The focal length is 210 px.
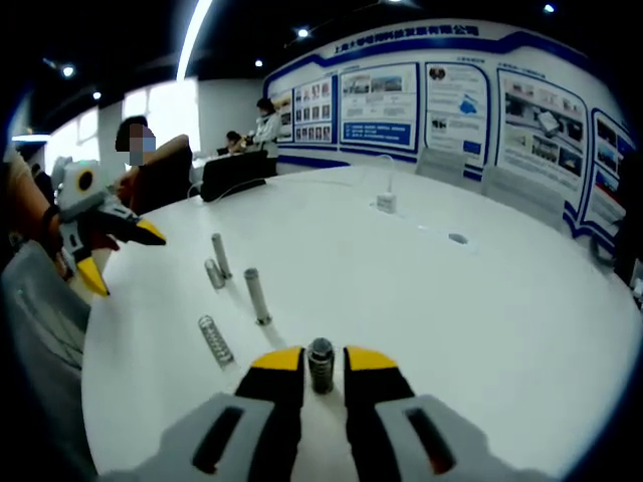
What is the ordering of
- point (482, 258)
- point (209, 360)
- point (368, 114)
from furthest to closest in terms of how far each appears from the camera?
point (368, 114), point (482, 258), point (209, 360)

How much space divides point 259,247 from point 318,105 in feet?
10.60

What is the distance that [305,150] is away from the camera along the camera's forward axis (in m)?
3.35

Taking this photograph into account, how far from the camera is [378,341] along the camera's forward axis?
0.17m

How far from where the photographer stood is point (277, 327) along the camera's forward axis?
0.598 ft

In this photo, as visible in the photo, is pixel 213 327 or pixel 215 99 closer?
pixel 213 327

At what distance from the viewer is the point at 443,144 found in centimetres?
163.8

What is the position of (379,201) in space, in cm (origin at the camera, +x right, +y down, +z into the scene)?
(11.5, -10.0, 43.0)

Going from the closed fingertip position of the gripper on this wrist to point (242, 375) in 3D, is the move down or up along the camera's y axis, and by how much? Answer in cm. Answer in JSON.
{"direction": "down", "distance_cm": 3.8}

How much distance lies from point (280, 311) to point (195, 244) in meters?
0.23

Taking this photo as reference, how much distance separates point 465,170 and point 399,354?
2.06 metres

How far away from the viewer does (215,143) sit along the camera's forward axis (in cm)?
369.0

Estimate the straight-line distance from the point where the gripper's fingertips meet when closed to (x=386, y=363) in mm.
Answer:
51

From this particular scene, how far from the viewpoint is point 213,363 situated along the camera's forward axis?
5.58 inches

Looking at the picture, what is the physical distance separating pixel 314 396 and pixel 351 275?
151 millimetres

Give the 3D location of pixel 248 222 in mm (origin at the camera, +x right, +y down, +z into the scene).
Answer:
(-149, -51, 396)

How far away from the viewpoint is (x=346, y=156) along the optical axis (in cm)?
272.5

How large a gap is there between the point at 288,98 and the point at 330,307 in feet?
13.65

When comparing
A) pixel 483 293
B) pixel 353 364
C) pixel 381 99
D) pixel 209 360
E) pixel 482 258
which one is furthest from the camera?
pixel 381 99

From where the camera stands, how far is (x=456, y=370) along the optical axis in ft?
0.43

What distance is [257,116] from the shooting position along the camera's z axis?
3990mm

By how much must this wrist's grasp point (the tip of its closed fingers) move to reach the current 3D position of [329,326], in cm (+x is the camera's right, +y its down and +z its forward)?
(0.0, 1.0, 5.9)

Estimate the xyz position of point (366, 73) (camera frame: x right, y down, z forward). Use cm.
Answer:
(50.6, -212.9, 188.7)

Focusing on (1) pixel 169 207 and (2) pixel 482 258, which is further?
(1) pixel 169 207

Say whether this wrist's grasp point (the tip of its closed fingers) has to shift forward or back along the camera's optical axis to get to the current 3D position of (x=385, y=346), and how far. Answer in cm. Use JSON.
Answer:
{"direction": "forward", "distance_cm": 3.7}

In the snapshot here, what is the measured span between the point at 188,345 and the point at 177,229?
326mm
